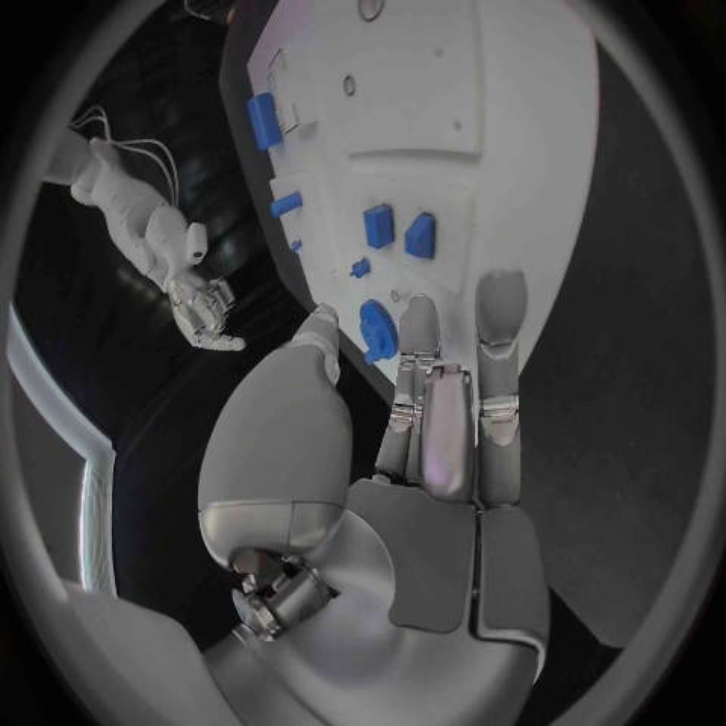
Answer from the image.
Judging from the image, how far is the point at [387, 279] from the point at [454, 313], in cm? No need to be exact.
7 cm

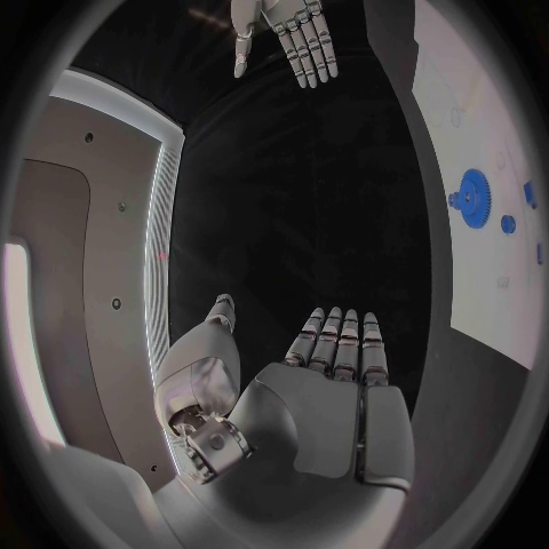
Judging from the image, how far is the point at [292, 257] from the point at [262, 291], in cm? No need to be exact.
18 cm

